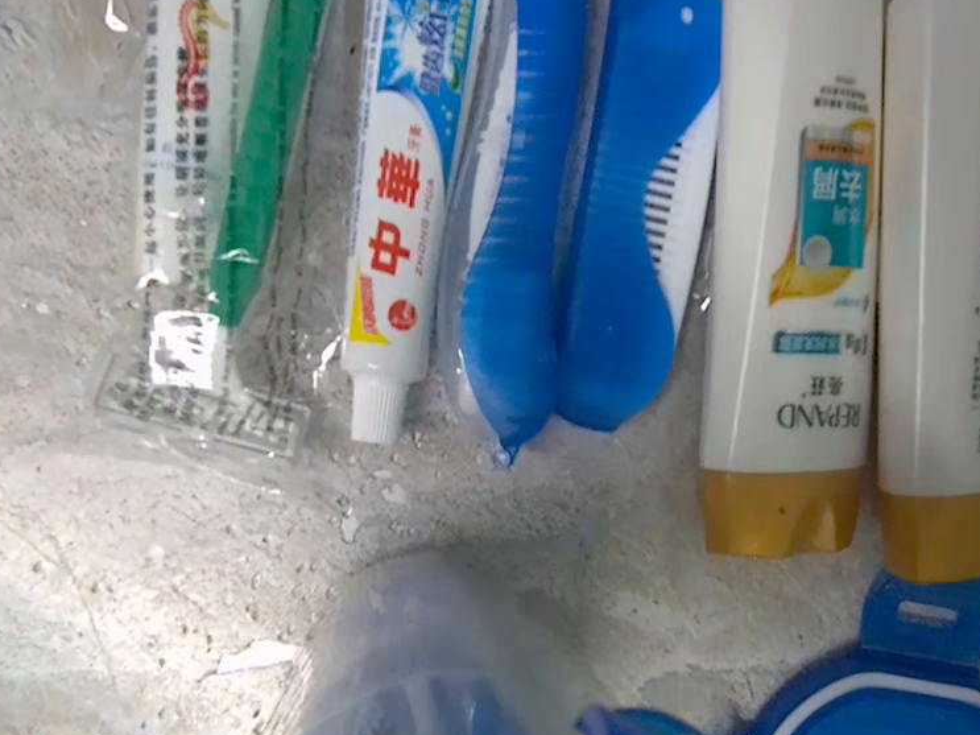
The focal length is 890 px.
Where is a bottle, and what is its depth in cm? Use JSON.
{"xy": [793, 210], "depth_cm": 19.3}
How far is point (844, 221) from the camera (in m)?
0.196
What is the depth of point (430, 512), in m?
0.216
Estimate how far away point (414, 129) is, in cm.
19.6
